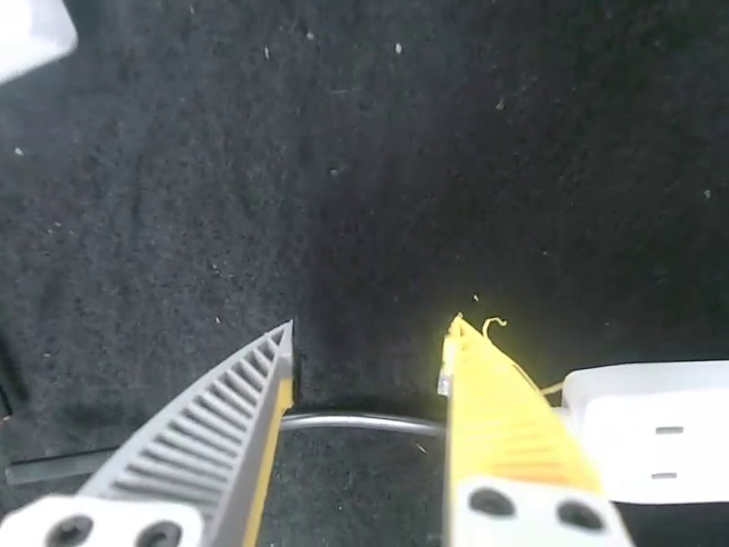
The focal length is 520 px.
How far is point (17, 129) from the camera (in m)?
0.126
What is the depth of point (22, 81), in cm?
12.4
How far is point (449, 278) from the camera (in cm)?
13.2
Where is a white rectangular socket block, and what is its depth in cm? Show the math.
Pixel: (649, 421)
Edge pixels: (645, 364), (645, 503)
Size in pixels = 503 − 364 = 139 px
Physical size ≈ 3.2 cm
Depth = focal length × physical size ÷ size in pixels = 520 × 3.2 ÷ 139 = 12.0 cm
